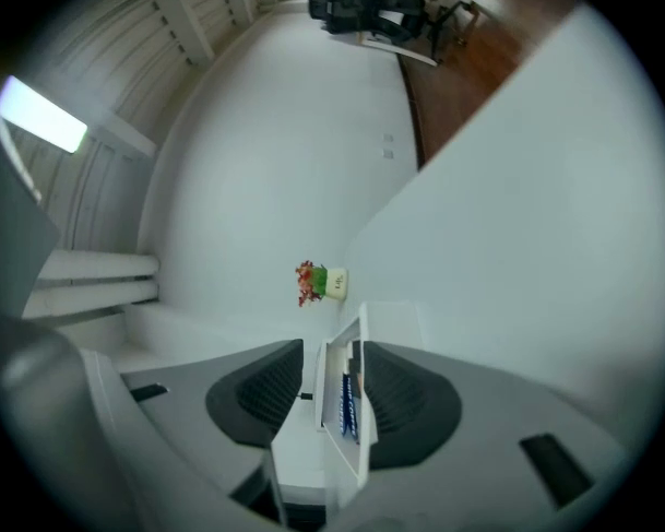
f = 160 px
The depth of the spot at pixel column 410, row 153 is 122.3 centimetres.
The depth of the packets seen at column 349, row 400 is 23.9 centimetres.
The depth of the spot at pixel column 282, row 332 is 117.1 centimetres.
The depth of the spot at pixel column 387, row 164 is 120.6 centimetres.
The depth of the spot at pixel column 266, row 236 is 114.5 centimetres.
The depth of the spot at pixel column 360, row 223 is 119.3 centimetres.
